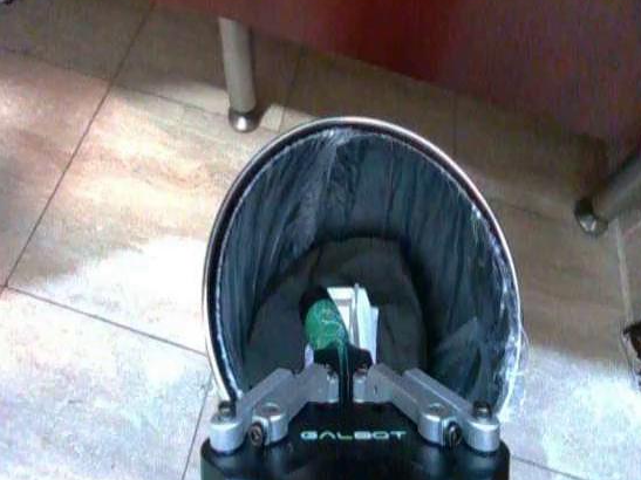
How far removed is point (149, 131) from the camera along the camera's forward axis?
24.59 inches

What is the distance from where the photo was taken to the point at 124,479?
1.490 feet

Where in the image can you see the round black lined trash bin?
[259,230]

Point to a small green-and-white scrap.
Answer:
(329, 320)

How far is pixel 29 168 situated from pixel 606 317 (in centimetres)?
89.8

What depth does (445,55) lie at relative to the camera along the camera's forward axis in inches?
17.05

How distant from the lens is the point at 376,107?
68.6 centimetres

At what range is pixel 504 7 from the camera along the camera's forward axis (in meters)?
0.384

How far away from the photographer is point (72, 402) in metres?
0.477

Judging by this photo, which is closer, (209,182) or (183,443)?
(183,443)

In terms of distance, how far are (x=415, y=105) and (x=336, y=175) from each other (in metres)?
0.392

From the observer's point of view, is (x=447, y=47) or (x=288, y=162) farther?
(x=447, y=47)

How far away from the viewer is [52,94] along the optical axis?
63.2 centimetres

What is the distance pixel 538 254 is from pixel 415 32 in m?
0.359

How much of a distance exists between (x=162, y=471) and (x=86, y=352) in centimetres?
15.7

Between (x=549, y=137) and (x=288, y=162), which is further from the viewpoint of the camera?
(x=549, y=137)

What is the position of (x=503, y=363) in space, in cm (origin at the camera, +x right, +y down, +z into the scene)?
(12.8, 6.5, 26.6)

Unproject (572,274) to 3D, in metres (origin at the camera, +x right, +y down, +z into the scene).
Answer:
(0.398, 0.041, 0.599)

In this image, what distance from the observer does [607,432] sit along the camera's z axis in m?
0.517
